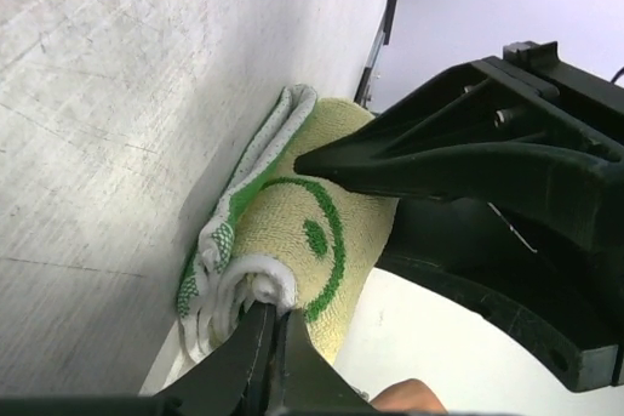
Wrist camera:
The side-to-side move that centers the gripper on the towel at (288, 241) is 0.3 centimeters to the right.
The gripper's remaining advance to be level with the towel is 1.5 centimeters.
